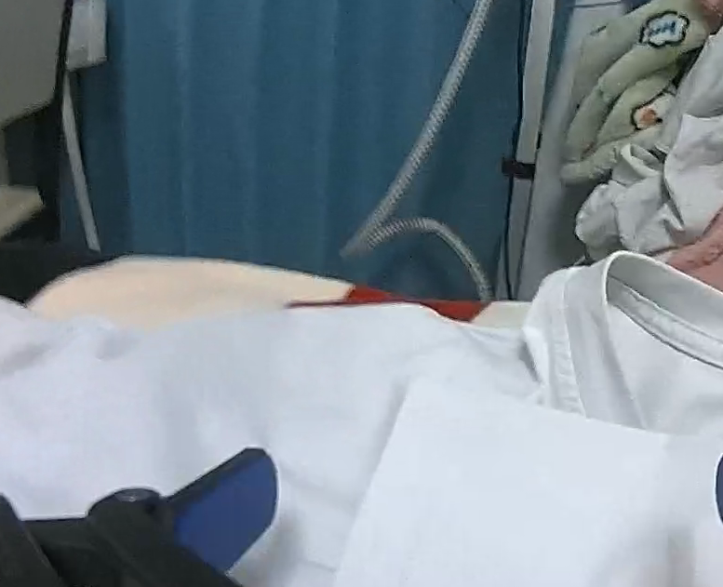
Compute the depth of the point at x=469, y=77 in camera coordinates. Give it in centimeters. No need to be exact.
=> Roughly 112 cm
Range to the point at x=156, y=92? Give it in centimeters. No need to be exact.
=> Roughly 148 cm
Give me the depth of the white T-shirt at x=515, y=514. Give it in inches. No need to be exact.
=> Roughly 7 in
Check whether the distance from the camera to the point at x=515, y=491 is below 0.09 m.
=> No
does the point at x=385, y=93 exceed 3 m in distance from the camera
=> No
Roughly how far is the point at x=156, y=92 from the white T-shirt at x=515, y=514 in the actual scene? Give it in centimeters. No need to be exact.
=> Roughly 149 cm
